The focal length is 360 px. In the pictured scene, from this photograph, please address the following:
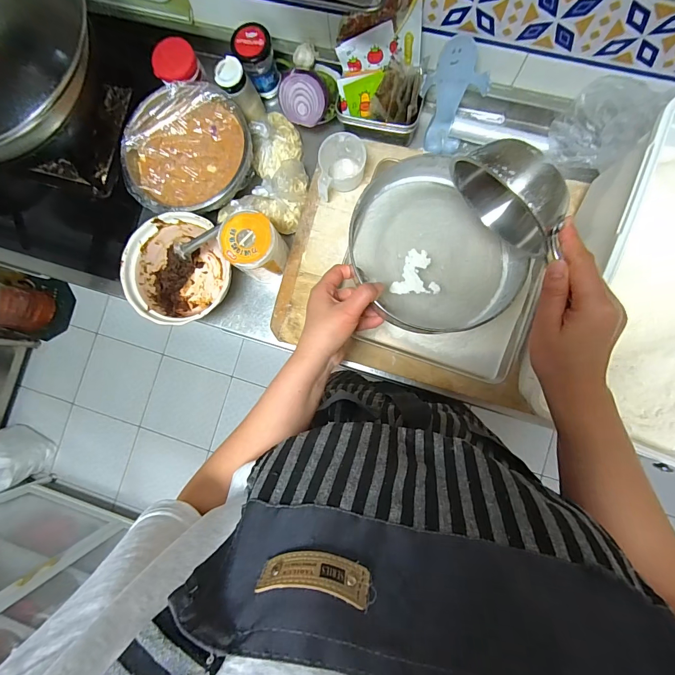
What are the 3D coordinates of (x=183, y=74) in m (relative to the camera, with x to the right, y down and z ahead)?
(-0.253, -0.434, 0.589)

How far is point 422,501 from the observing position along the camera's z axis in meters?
0.236

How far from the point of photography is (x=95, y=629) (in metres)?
0.169

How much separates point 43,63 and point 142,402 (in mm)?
1162

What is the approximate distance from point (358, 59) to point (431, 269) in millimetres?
353

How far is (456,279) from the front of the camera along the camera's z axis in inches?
19.86

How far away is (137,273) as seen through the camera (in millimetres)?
598

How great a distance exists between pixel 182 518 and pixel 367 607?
0.170 m

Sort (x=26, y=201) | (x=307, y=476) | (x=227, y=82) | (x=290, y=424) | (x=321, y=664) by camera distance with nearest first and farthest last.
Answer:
(x=321, y=664) → (x=307, y=476) → (x=290, y=424) → (x=227, y=82) → (x=26, y=201)

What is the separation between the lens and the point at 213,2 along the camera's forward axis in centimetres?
57.5

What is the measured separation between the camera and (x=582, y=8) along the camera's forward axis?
436mm

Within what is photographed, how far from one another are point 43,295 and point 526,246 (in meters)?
1.789

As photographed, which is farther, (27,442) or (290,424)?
(27,442)

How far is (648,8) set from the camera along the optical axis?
41.8cm

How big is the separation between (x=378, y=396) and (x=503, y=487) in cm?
24.7

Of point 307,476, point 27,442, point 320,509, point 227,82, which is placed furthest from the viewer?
point 27,442

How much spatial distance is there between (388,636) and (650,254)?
1.976 ft

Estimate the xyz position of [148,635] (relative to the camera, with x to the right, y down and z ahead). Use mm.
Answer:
(-81, 127, 153)

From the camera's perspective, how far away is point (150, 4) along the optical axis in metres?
0.624

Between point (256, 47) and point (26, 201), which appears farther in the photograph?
point (26, 201)

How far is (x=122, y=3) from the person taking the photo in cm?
62.2

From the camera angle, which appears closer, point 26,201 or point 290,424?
point 290,424

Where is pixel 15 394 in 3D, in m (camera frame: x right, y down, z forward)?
(-1.346, 0.240, 1.495)
